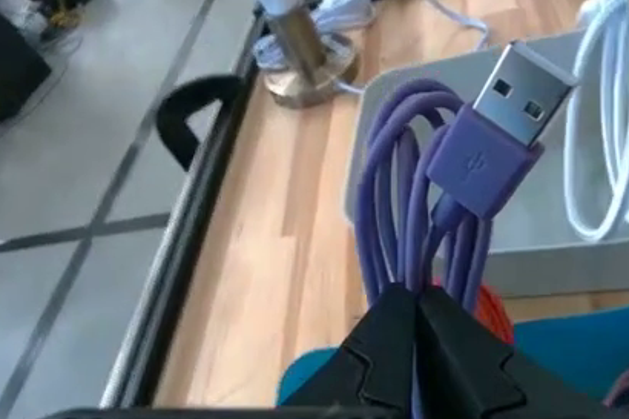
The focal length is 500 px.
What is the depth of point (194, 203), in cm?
42.2
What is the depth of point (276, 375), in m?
0.31
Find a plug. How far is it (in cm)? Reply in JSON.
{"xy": [487, 152], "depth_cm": 9.7}
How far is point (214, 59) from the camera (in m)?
2.61
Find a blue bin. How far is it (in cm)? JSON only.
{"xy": [589, 344], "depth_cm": 21.3}
